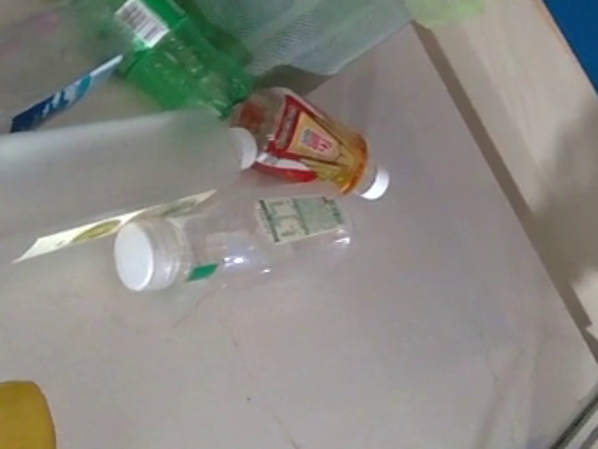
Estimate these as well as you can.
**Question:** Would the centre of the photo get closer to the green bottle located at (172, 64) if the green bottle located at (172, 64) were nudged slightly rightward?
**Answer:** yes

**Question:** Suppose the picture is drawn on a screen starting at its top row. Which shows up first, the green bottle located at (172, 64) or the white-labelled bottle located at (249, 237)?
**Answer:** the green bottle

